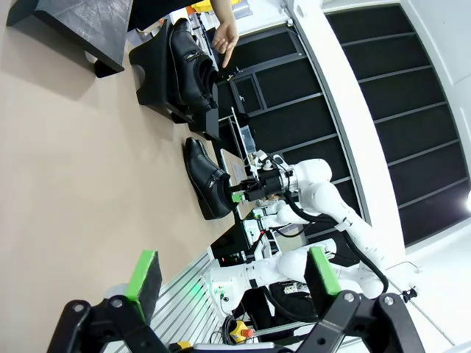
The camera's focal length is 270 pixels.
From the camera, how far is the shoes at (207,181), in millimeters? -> 795 millimeters
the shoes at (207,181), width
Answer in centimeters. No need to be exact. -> 11 centimeters
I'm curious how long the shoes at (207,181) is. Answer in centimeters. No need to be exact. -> 26 centimeters
